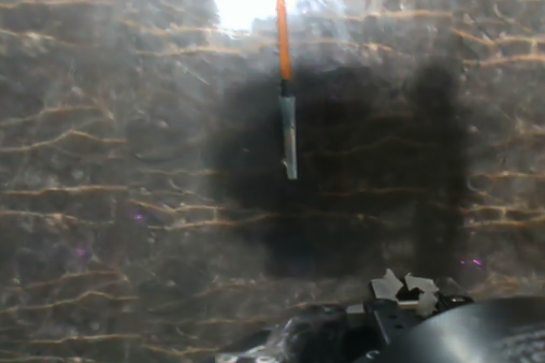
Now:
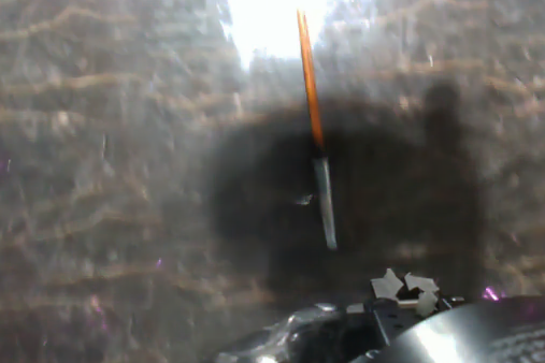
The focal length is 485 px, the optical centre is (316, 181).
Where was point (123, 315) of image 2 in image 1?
[86, 236]
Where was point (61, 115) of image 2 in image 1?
[32, 35]
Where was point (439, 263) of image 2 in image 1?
[395, 209]
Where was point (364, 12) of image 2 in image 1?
out of view
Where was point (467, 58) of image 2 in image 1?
[437, 8]
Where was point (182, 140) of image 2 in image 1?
[151, 67]
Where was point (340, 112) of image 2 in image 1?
[309, 52]
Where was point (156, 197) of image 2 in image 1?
[123, 122]
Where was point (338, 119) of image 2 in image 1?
[307, 59]
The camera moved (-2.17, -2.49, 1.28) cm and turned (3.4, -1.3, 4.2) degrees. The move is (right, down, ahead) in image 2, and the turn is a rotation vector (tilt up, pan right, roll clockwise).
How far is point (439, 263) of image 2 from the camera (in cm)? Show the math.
Match in image 1: (395, 209)
Lens distortion: small
With the camera's turn undone = (395, 209) rotated by (-3.4, 1.3, -4.2) degrees = (410, 232)
Disparity in y = 232 - 263 = -31 px
Pixels from centre = 232 - 181 = 51 px
Depth = (focal length × move down - pixels from centre × move ahead) / disparity = (485 × (-2.49) - 51 × 1.28) / (-31) = (-1207.65 - 65.28) / (-31) = -1272.93 / (-31) = 41.1 cm
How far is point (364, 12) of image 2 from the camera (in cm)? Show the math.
Match in image 1: out of view, so can't triangulate
Estimated depth ≈ 36.0 cm
